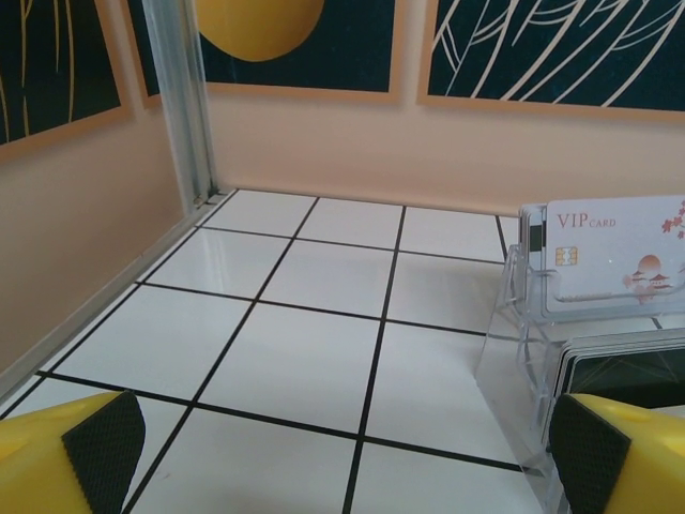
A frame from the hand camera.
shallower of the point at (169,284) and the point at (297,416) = point at (297,416)
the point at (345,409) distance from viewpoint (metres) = 0.244
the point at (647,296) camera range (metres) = 0.211
